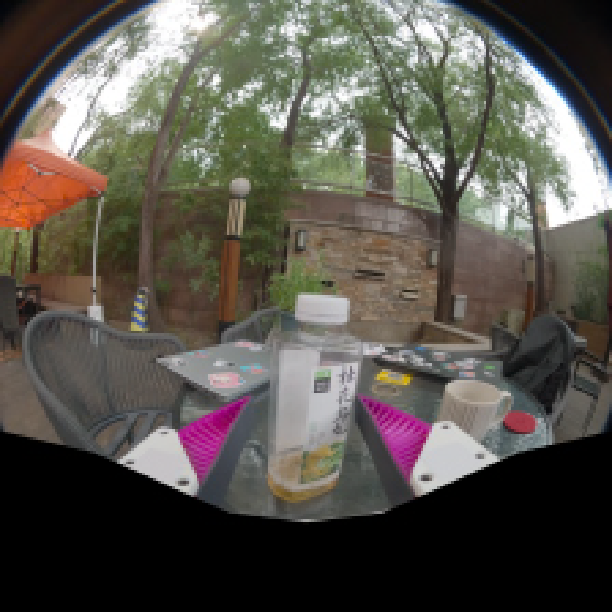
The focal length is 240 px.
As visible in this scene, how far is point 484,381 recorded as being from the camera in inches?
16.78

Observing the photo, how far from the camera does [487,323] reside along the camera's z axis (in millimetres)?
3999

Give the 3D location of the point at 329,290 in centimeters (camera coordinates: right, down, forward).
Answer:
(32.8, -20.7, 360.1)

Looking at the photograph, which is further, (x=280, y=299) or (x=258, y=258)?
(x=258, y=258)

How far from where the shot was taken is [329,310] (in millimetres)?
147

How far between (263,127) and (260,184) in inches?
40.57

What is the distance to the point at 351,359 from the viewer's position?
0.475 ft

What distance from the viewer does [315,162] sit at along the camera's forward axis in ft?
11.014

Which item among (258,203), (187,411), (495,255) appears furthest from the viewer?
(495,255)

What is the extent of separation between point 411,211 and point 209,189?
3236 millimetres

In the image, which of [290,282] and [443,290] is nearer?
[290,282]

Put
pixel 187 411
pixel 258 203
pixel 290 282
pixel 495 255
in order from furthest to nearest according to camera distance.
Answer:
1. pixel 495 255
2. pixel 258 203
3. pixel 290 282
4. pixel 187 411

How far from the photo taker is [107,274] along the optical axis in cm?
281.4

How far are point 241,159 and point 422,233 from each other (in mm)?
3129

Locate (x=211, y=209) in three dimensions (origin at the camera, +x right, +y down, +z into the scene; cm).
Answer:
(-131.1, -130.9, 289.8)

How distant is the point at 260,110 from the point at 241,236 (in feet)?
7.453

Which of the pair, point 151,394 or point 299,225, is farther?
point 299,225

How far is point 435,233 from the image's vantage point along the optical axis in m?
3.674

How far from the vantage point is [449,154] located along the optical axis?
3033 mm

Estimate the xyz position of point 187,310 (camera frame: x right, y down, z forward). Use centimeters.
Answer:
(-170.6, 7.7, 308.5)

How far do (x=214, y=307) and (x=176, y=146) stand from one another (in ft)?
8.517

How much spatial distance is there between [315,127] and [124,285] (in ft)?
13.202

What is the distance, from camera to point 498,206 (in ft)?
12.031
